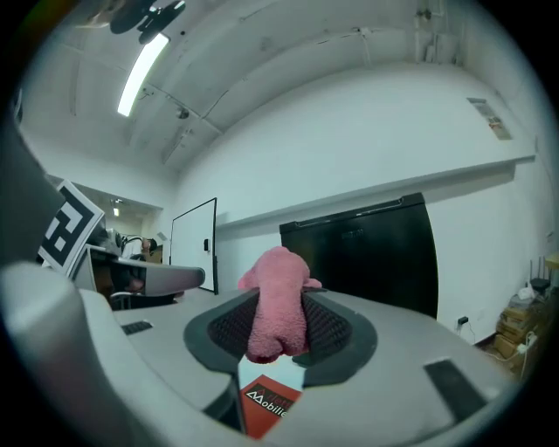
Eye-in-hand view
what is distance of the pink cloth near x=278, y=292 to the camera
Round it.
Roughly 9 cm from the viewpoint.
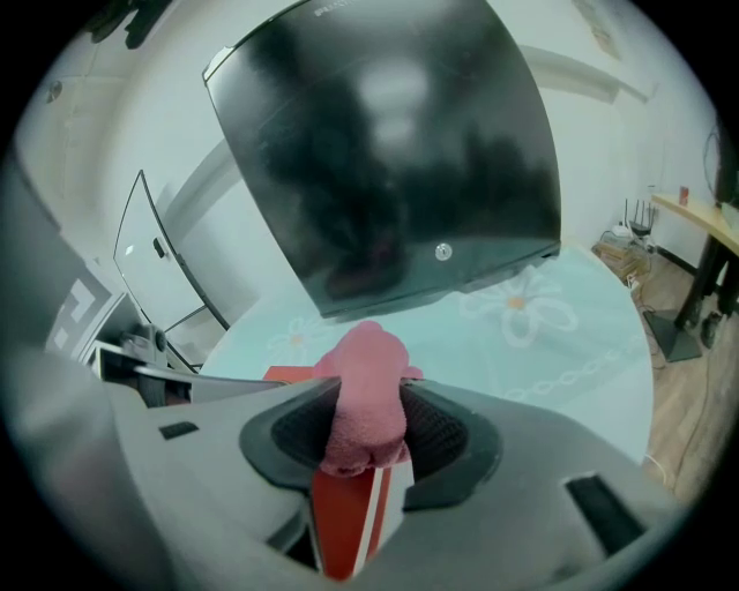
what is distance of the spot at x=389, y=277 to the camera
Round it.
Roughly 22 cm from the viewpoint.
